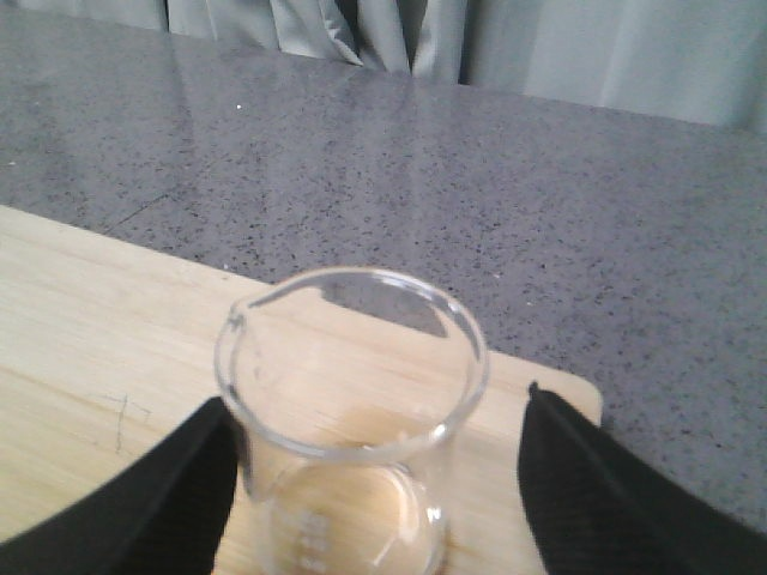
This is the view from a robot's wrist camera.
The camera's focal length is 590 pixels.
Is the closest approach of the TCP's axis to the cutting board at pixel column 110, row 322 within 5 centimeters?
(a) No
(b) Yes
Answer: (a) No
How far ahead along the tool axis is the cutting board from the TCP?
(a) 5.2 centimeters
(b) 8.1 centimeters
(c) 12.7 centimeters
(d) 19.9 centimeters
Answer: (b) 8.1 centimeters
